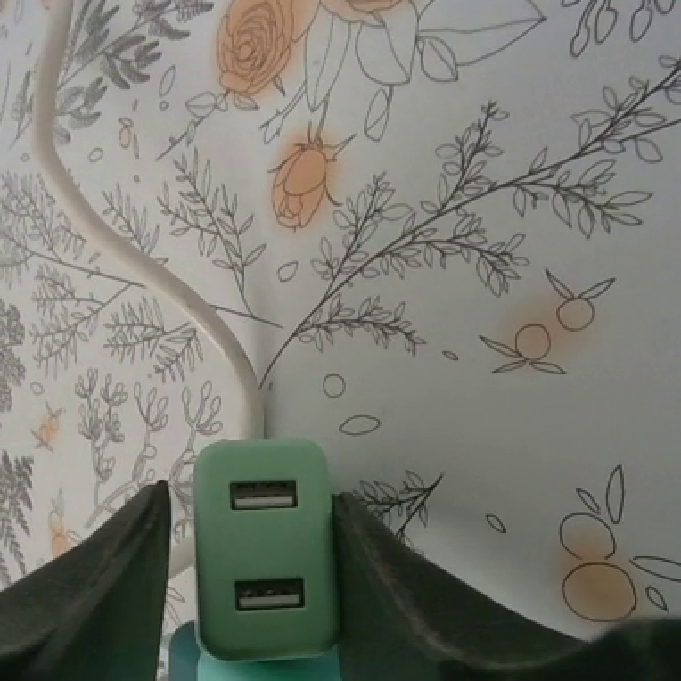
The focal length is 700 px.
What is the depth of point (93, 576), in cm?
9.4
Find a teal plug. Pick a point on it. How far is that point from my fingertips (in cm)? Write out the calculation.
Where the fingertips would meet: at (248, 504), depth ≈ 14.9 cm
Teal plug: at (262, 492), depth ≈ 13.4 cm
Forward = object depth - fingertip depth = 13.4 - 14.9 = -1.5 cm
Right of the fingertips ≈ 0.3 cm
Down from the fingertips ≈ -0.4 cm
Distance = √(forward² + right² + down²) = √((-1.5)² + 0.3² + (-0.4)²) = 1.6 cm
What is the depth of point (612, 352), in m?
0.119
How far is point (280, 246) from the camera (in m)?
0.171
